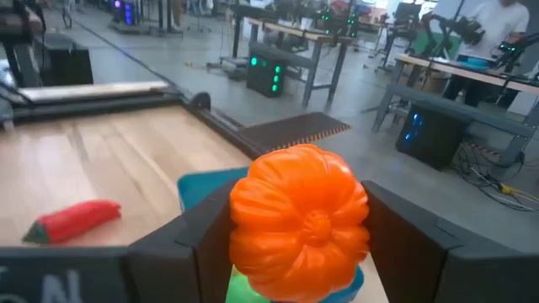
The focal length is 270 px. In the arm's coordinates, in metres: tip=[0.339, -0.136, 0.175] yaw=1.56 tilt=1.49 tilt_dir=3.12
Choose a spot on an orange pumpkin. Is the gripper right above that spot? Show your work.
Orange pumpkin: pixel (300, 223)
Spot straight below the gripper: (294, 195)
Gap right in the picture ≈ -0.003 m
Gap up in the picture ≈ -0.026 m
Picture right, in the arm's axes = (cos(yaw), sin(yaw)) = (cos(1.56), sin(1.56)) = (0.011, 1.000)
Picture up, in the arm's axes = (-sin(yaw), cos(yaw)) = (-1.000, 0.011)
Move = gap right × picture right + gap up × picture up = -0.003 × (0.011, 1.000) + (-0.026) × (-1.000, 0.011) = (0.026, -0.003) m
New position = tip + move = (0.339, -0.136) + (0.026, -0.003) = (0.365, -0.139) m
Length of the move = √(0.026² + (-0.003)²) = 0.026 m
Lined up (within 0.02 m)? 0.026 ≥ 0.02, so no
